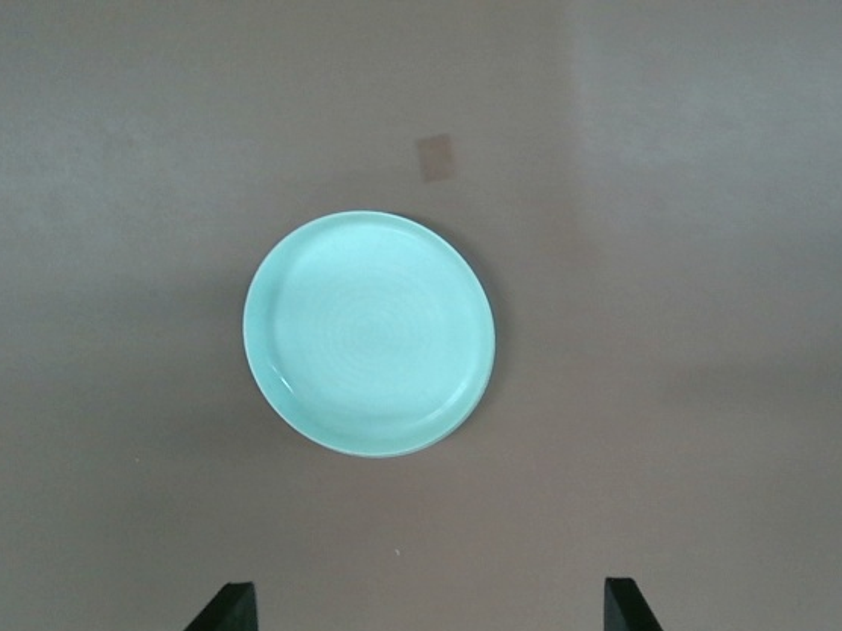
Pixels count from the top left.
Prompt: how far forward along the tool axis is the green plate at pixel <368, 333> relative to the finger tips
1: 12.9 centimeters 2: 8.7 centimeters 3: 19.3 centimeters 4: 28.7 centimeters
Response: 4

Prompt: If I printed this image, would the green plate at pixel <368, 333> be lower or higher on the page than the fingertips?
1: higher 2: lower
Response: 1

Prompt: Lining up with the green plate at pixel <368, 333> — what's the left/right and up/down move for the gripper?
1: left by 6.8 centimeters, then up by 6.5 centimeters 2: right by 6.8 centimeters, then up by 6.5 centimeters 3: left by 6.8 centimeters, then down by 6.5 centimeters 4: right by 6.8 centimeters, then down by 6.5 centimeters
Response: 1

